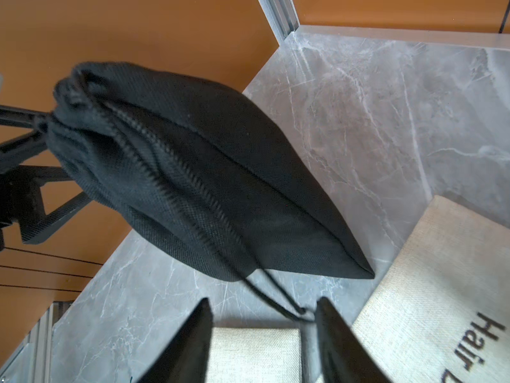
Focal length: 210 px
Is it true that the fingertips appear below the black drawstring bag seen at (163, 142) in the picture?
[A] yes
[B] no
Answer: [A] yes
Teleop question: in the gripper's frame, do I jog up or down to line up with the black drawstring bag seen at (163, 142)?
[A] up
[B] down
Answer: [A] up
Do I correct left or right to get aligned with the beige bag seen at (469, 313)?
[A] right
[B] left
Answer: [A] right
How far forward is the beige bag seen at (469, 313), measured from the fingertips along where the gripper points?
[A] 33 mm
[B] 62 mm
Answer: [A] 33 mm
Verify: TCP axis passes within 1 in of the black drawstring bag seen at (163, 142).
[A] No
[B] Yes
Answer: [A] No
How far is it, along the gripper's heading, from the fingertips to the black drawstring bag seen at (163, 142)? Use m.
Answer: 0.015 m
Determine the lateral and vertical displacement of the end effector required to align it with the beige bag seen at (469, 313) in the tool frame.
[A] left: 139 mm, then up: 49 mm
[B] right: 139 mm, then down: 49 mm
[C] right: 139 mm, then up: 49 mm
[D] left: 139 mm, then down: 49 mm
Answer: [B] right: 139 mm, then down: 49 mm
